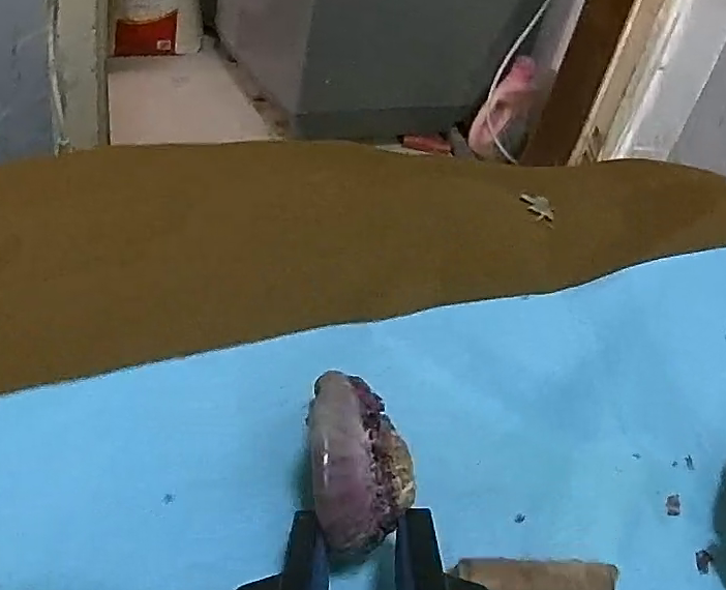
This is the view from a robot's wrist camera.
I'd like the distance from the camera to the spot at 593,435.
[A] 9.0 cm [B] 15.5 cm
Answer: [B]
Farther one, the spot at 27,15 or the spot at 454,149?
[A] the spot at 27,15 [B] the spot at 454,149
Answer: [B]
What depth would a depth sensor at the camera report for the spot at 497,189?
[A] 13.5 cm [B] 8.9 cm [C] 20.6 cm [D] 31.3 cm
Answer: [C]
Is the spot at 619,565 farther from the camera than the spot at 478,303, or is it the other way around?
[A] the spot at 619,565 [B] the spot at 478,303
Answer: [B]
Tell me the distance between the camera and the spot at 537,485.
[A] 3.7 cm [B] 14.1 cm [C] 7.3 cm
Answer: [B]
